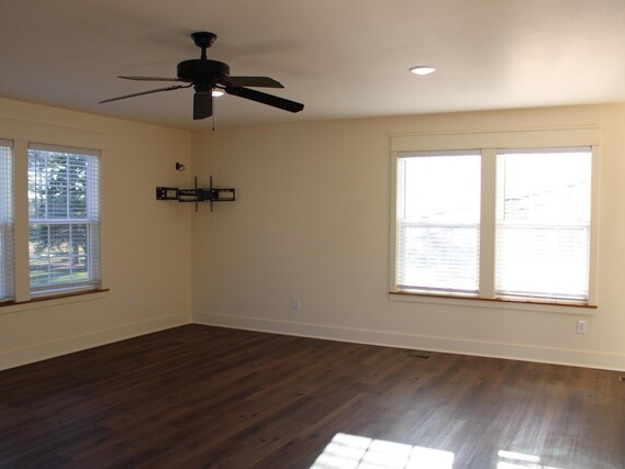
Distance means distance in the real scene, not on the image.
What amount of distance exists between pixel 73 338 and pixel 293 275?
7.95 feet

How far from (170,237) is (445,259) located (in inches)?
132

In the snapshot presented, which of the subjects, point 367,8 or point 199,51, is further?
point 199,51

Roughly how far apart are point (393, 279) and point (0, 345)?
380 centimetres

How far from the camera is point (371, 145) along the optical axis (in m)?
5.91

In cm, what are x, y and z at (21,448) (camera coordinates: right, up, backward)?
(-174, -128, -333)

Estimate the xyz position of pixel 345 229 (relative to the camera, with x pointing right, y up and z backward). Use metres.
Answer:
(0.37, 0.06, -6.10)

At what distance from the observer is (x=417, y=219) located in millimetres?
5763

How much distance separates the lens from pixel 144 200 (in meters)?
6.44

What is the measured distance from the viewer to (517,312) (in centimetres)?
531

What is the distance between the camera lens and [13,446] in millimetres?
3365

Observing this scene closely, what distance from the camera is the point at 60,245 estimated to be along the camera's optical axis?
560 cm

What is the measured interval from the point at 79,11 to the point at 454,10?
1.89 meters

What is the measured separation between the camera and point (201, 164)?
7.00 meters

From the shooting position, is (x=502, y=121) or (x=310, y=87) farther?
(x=502, y=121)

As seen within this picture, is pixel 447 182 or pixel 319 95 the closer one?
pixel 319 95

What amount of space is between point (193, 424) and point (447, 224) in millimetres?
3219

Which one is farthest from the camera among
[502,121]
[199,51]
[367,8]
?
[502,121]

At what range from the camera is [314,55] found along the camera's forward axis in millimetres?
3520

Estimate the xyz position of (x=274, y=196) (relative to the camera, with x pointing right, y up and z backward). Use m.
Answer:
(-0.45, 0.46, -6.52)

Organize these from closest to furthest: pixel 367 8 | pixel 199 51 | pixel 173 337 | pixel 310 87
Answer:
pixel 367 8, pixel 199 51, pixel 310 87, pixel 173 337

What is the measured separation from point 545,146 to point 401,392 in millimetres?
2681

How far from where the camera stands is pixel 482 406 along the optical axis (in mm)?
4021
